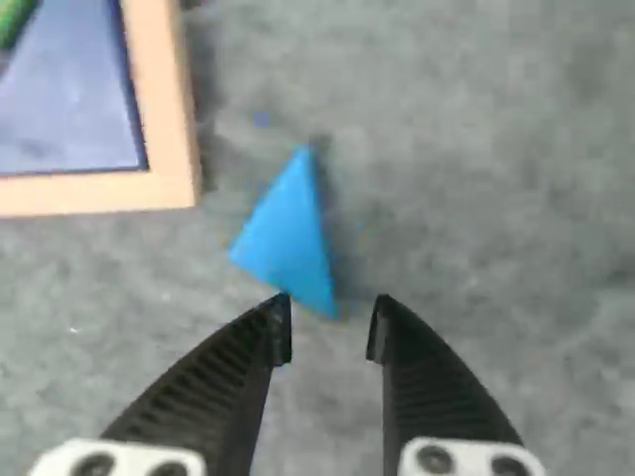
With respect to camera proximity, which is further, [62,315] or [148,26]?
[62,315]

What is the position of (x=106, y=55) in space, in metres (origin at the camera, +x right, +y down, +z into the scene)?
(-0.043, -0.037, 0.094)

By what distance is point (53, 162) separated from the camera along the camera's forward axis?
0.341ft

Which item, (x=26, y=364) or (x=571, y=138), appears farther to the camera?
(x=26, y=364)

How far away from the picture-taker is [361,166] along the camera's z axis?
113 millimetres

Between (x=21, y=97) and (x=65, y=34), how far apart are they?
1.8cm

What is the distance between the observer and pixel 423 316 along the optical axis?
5.09 inches

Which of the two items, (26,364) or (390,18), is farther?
(26,364)

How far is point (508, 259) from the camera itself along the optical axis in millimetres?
122

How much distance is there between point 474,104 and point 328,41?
37 millimetres

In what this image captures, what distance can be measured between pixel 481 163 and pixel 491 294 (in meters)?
0.038

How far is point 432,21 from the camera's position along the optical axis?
0.328ft

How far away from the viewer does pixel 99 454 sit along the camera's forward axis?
72mm

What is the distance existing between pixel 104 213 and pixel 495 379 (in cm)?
12.2

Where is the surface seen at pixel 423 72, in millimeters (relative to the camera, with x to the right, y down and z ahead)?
(26, -37, 104)

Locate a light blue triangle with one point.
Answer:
(289, 238)

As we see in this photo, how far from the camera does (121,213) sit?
0.119m

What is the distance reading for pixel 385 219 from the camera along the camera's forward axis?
0.118 metres
